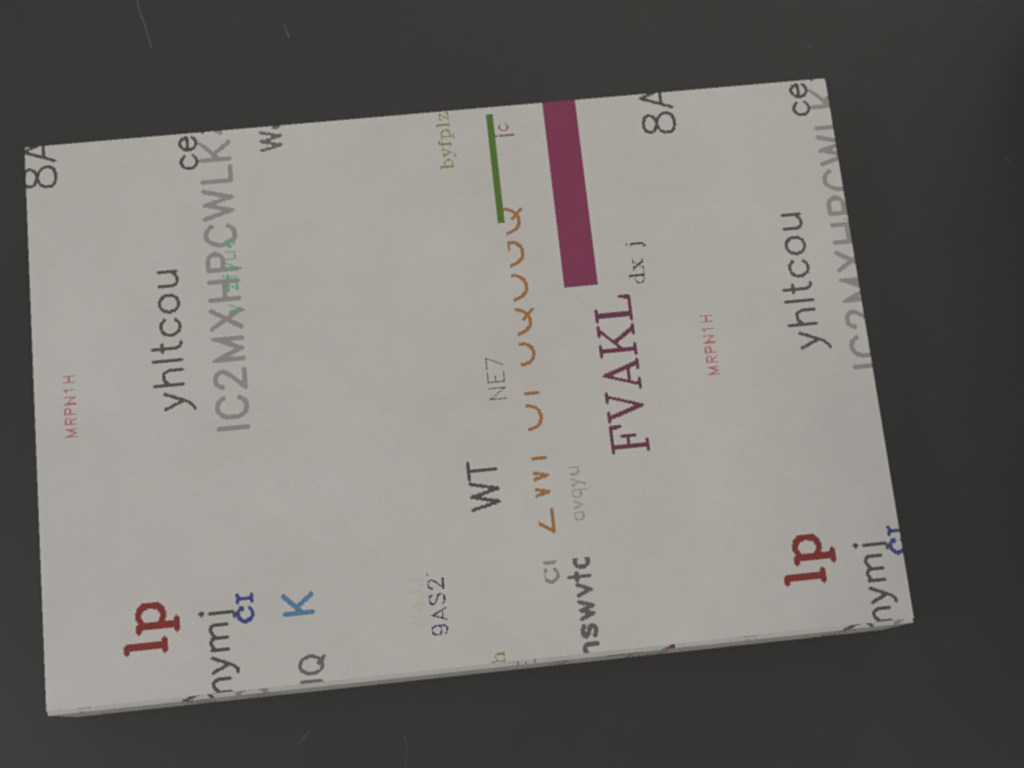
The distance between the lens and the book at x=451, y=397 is 38.0 centimeters.
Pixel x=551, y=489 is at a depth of 37.5 centimeters.
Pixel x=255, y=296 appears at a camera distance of 38.4 centimeters.
